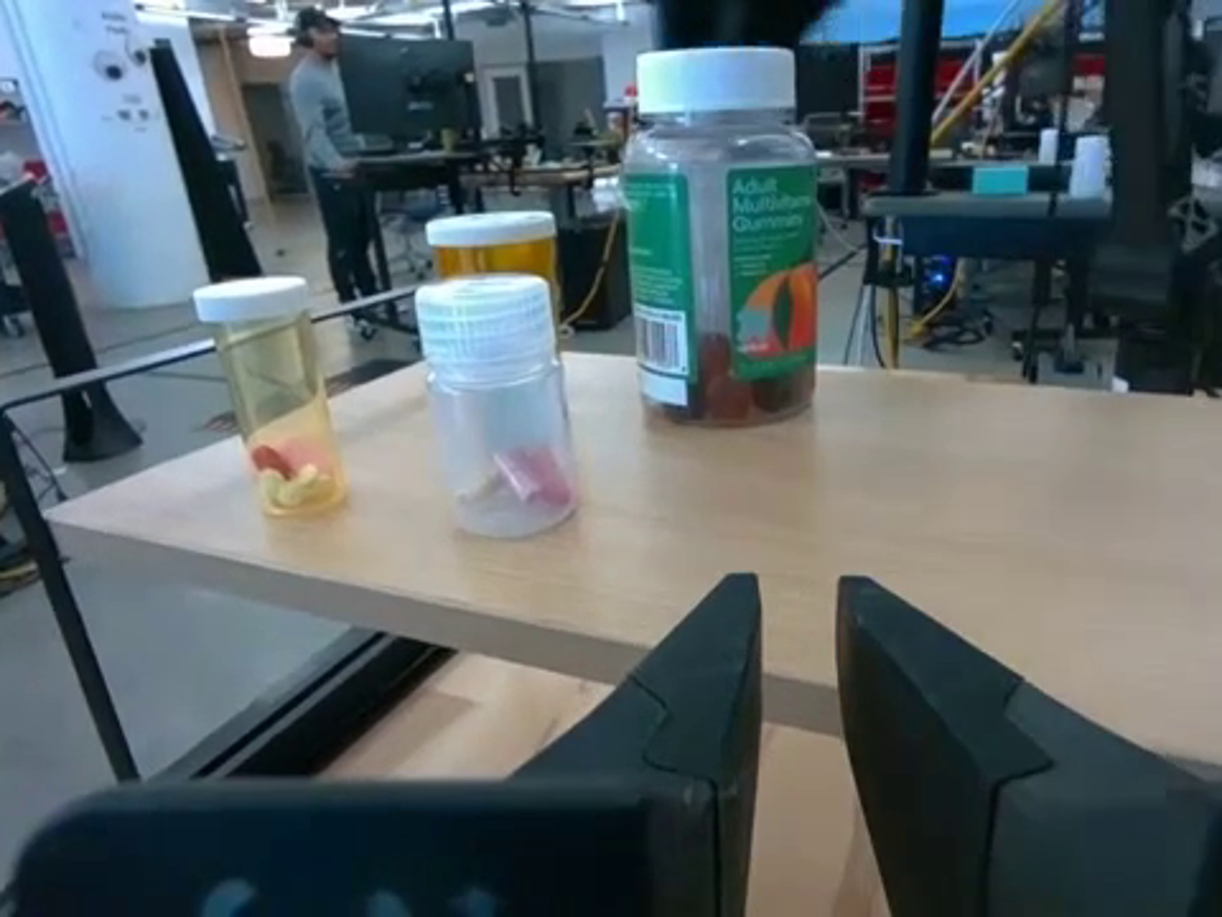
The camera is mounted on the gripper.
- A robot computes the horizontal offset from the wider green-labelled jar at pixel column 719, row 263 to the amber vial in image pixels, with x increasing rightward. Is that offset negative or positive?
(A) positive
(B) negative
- (B) negative
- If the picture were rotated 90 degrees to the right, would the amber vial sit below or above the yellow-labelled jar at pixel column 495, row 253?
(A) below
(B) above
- (B) above
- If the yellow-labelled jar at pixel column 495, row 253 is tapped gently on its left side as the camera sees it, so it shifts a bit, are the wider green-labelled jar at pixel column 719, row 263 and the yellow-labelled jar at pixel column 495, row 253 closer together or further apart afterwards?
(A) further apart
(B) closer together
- (B) closer together
